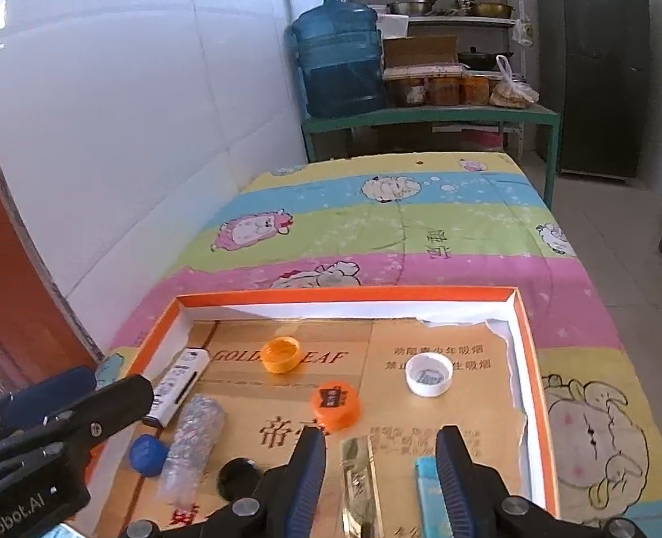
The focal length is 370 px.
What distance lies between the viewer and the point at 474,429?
0.620 feet

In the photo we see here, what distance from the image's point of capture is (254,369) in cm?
27.2

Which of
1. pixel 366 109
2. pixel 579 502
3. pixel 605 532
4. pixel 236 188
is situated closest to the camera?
pixel 605 532

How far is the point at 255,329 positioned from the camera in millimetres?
315

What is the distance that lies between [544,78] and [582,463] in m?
2.306

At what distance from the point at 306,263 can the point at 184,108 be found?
0.373 metres

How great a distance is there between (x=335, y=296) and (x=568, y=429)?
0.198m

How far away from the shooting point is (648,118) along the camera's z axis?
1485mm

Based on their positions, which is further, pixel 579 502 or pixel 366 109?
pixel 366 109

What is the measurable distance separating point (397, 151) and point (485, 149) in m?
0.462

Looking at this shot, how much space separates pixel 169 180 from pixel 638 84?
2355 millimetres

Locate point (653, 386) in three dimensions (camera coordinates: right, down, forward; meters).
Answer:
(0.854, 0.268, 0.648)

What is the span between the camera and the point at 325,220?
0.472 metres

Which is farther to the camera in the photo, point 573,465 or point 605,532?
point 573,465

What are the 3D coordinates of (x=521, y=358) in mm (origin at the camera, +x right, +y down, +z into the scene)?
(126, 56, 213)

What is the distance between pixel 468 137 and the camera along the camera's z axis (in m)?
1.660

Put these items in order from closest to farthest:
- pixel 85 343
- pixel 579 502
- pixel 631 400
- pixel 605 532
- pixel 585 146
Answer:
pixel 605 532 → pixel 579 502 → pixel 631 400 → pixel 85 343 → pixel 585 146

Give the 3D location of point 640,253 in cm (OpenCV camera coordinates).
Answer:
(126.2, -14.1, 112.1)

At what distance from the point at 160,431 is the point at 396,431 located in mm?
177

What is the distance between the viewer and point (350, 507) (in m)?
0.153

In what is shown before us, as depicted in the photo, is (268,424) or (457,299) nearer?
(268,424)

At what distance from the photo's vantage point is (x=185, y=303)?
1.088 ft

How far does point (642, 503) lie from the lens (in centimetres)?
11.7
